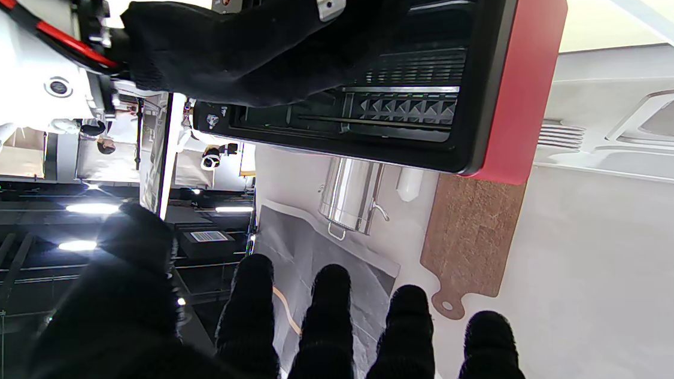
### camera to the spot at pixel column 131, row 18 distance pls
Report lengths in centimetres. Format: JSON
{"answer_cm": 17.5}

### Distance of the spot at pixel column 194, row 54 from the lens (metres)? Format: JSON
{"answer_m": 0.166}

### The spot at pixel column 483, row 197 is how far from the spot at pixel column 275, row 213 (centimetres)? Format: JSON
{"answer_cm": 63.5}

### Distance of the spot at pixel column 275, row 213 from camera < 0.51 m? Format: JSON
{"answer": false}

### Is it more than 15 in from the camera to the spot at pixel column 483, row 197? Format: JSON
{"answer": true}

